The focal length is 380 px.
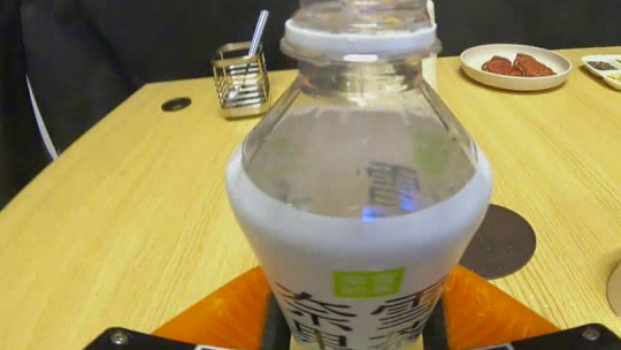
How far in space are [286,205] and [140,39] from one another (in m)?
0.785

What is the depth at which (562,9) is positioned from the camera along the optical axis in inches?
24.28

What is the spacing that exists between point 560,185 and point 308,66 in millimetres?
337

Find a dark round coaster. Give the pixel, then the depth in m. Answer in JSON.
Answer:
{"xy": [504, 243], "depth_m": 0.264}

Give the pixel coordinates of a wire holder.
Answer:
(240,78)

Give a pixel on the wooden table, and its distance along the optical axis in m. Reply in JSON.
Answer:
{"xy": [119, 214], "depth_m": 0.359}

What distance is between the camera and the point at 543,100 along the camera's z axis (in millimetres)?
457

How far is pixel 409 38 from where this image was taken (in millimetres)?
67

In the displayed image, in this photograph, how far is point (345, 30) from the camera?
0.219ft

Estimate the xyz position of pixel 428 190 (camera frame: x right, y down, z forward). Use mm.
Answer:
(23, 4, 73)

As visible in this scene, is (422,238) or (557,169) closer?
(422,238)

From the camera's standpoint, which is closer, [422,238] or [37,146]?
[422,238]

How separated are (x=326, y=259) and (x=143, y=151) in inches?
18.11

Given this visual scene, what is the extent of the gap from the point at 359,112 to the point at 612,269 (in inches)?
10.71

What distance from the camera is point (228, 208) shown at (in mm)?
355

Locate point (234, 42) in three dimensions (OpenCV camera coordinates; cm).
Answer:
(-16.0, -29.5, 69.8)

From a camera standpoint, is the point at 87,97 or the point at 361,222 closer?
the point at 361,222

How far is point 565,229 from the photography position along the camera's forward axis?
0.261 meters

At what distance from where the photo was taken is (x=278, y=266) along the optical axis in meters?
0.087

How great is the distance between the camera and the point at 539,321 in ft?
0.300
